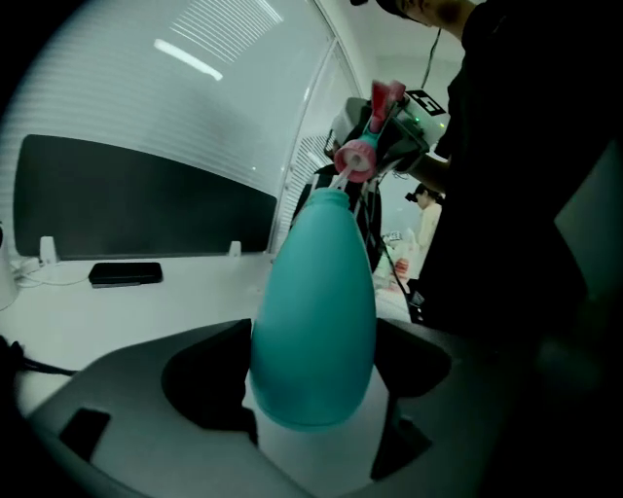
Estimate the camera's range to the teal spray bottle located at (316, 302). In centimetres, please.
6.2 centimetres
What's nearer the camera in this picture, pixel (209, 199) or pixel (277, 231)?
Pixel (209, 199)
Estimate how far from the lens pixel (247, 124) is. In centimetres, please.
41.4 centimetres
